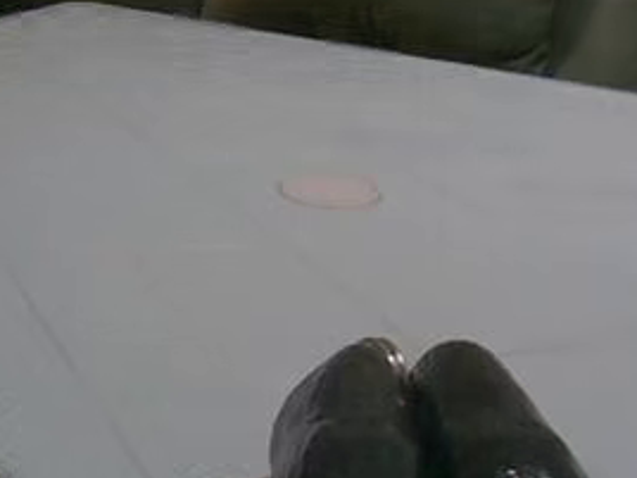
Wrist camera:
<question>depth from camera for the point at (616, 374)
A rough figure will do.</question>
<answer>The camera is separated from the point at (616, 374) by 30 centimeters.</answer>
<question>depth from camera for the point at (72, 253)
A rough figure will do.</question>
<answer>The camera is separated from the point at (72, 253) by 35 centimeters.</answer>
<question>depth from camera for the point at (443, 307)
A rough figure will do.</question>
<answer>The camera is separated from the point at (443, 307) by 33 centimeters.</answer>
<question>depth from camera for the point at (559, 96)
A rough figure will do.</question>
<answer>The camera is separated from the point at (559, 96) by 69 centimeters.</answer>
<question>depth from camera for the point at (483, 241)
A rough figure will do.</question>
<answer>The camera is separated from the point at (483, 241) by 40 centimeters.</answer>
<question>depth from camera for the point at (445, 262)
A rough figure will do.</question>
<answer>The camera is separated from the point at (445, 262) by 37 centimeters.</answer>
